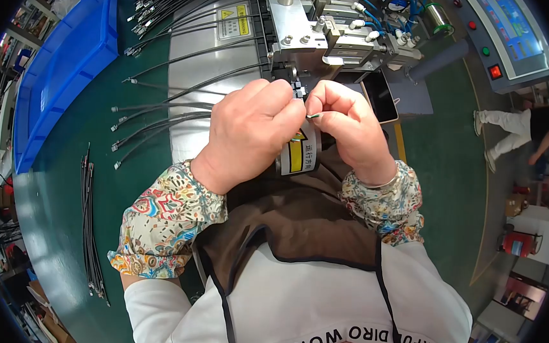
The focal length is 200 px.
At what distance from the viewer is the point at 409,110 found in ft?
1.38

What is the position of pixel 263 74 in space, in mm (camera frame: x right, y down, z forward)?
(-16, -140, 259)

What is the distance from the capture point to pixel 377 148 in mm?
173

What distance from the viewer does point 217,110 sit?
0.528ft

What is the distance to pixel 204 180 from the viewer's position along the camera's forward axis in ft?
0.62

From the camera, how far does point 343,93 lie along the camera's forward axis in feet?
0.58

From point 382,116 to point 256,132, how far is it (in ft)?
2.22

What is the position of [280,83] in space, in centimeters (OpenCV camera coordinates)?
(0.5, -7.0, 14.7)

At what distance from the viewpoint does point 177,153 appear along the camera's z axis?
264 millimetres

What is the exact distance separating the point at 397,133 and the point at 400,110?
927 millimetres

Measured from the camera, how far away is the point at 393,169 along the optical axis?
0.20m

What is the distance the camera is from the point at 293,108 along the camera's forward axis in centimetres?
15.4

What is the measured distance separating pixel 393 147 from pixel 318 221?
3.943ft

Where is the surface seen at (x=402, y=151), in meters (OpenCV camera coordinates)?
(0.907, -0.135, 1.176)

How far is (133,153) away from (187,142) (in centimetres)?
12.7

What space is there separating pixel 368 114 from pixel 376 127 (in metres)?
0.01

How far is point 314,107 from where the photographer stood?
0.19 metres
